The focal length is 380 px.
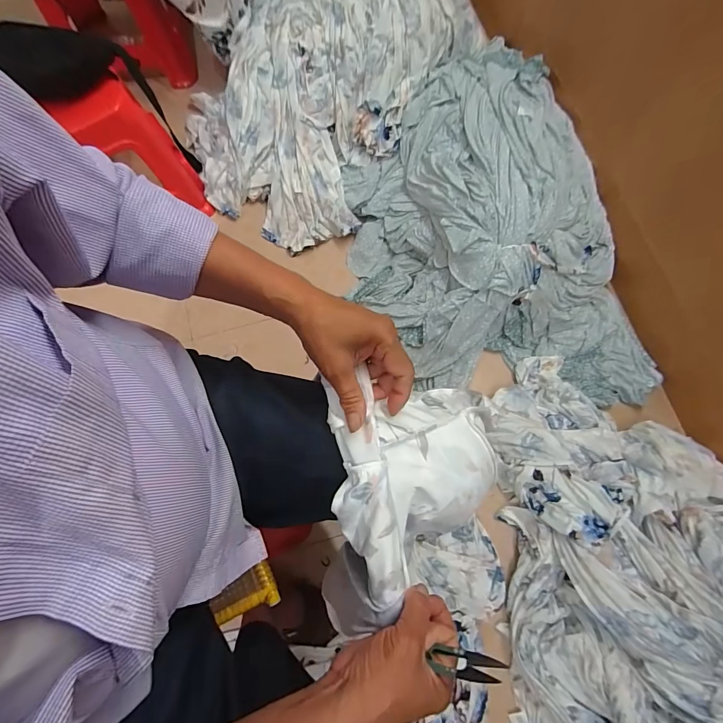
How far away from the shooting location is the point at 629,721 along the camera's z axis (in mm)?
620

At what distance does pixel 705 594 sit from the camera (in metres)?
0.575

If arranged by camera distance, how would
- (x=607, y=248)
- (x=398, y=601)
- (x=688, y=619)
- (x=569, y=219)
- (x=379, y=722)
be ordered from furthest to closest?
(x=607, y=248) → (x=569, y=219) → (x=688, y=619) → (x=398, y=601) → (x=379, y=722)

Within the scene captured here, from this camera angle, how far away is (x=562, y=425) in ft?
2.629

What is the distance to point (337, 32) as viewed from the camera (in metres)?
0.858

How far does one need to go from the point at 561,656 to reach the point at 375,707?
0.621 metres

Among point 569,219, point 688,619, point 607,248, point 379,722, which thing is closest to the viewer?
point 379,722

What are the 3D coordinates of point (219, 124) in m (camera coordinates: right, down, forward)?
(-0.372, -0.622, 0.996)

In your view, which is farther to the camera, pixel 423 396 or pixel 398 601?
pixel 423 396

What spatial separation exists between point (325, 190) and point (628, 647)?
1.089 metres

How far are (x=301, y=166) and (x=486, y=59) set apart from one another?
51.6cm

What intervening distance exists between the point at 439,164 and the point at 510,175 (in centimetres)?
15.4

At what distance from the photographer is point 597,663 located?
0.654m

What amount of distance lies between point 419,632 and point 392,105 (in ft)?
3.333

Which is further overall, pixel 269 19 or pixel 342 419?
pixel 269 19

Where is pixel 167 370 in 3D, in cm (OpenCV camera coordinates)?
(-18.8, 0.9, 36.8)

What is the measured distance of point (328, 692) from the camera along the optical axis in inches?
11.24

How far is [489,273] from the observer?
0.754 meters

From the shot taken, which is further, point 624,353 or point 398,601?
point 624,353

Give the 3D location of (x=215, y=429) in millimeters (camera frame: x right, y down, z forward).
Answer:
(-148, 69, 386)

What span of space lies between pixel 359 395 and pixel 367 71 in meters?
0.879

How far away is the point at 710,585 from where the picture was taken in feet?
1.900

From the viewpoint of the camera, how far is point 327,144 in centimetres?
94.0
